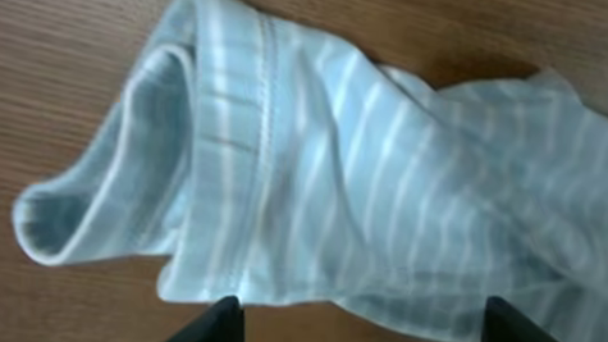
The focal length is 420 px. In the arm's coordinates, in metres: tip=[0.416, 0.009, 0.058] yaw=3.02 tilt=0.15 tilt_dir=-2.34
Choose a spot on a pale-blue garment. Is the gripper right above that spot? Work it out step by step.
Pale-blue garment: pixel (321, 182)
Spot straight below the gripper: (351, 220)
Error right in the picture ≈ -0.009 m
Error up in the picture ≈ 0.016 m
Picture right, in the arm's axes = (cos(yaw), sin(yaw)) = (cos(3.02), sin(3.02)) = (-0.993, 0.121)
Picture up, in the arm's axes = (-sin(yaw), cos(yaw)) = (-0.121, -0.993)
Move = error right × picture right + error up × picture up = -0.009 × (-0.993, 0.121) + 0.016 × (-0.121, -0.993) = (0.007, -0.017) m
Goal = tip + move = (0.416, 0.009) + (0.007, -0.017) = (0.423, -0.008) m
Length of the move = √(0.007² + (-0.017)²) = 0.018 m
Lined up (within 0.02 m)? 0.018 < 0.02, so yes
